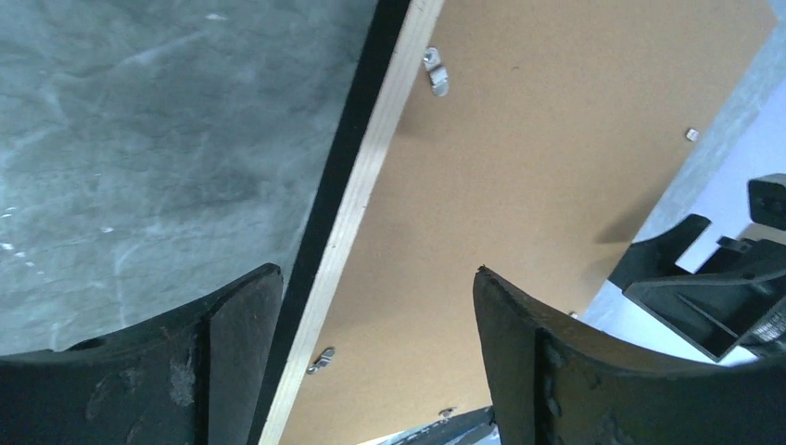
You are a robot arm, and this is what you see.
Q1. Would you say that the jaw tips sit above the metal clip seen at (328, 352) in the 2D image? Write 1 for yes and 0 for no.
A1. 1.

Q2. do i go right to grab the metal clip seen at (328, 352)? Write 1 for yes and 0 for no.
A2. 0

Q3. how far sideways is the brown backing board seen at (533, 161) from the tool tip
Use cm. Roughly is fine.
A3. 10 centimetres to the right.

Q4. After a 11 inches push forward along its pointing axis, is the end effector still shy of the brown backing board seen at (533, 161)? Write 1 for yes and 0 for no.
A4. 0

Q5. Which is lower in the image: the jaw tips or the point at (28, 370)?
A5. The point at (28, 370).

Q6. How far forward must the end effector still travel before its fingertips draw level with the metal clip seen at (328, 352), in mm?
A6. Approximately 13 millimetres.

